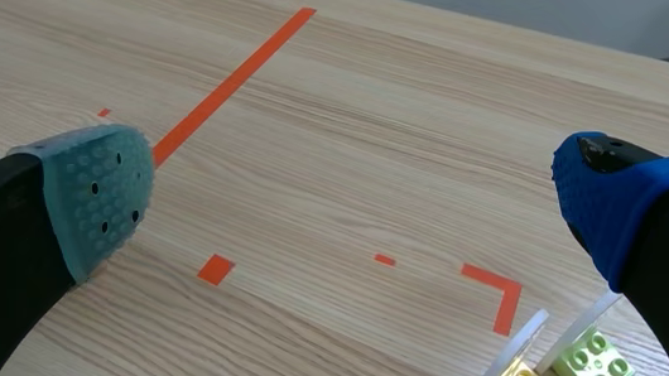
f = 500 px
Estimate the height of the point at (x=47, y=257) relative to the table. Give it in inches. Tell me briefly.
Its height is 10 in.
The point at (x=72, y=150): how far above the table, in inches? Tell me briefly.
It's 10 in up.
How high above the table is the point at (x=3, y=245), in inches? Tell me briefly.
Its height is 10 in.
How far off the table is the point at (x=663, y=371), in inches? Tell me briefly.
Its height is 0 in.
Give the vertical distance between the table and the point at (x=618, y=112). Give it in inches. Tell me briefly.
It's 0 in up.
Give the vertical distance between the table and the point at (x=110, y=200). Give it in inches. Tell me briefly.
It's 9 in up.
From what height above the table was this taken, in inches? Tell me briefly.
The camera is at 13 in.
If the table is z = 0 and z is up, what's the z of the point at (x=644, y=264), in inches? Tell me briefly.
Its height is 10 in.
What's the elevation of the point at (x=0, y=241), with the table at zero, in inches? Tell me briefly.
It's 10 in up.
